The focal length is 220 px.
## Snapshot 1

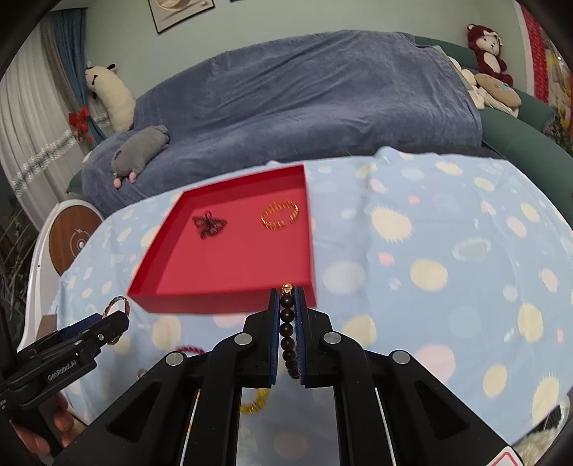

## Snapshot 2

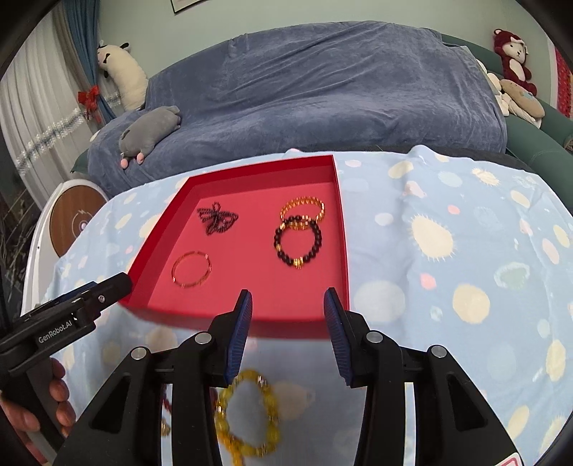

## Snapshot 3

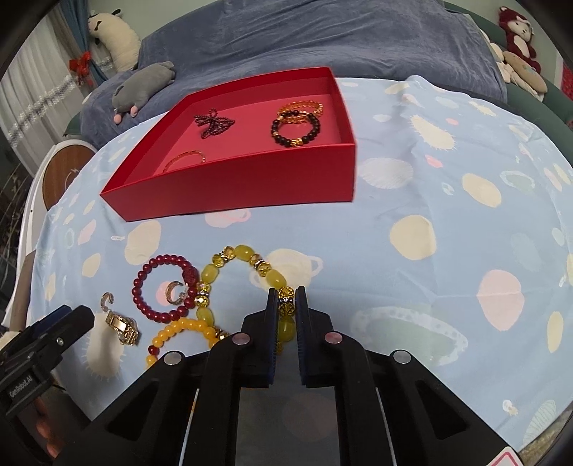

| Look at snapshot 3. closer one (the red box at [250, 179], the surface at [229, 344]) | the surface at [229, 344] |
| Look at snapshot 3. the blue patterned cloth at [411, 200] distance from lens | 0.146 m |
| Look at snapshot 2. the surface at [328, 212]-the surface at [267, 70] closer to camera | the surface at [328, 212] |
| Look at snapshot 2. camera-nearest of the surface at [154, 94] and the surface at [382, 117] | the surface at [382, 117] |
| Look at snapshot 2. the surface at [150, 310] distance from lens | 0.173 m |
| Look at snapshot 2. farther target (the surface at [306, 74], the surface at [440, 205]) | the surface at [306, 74] |
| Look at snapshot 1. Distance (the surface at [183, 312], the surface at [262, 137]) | 0.794 m |
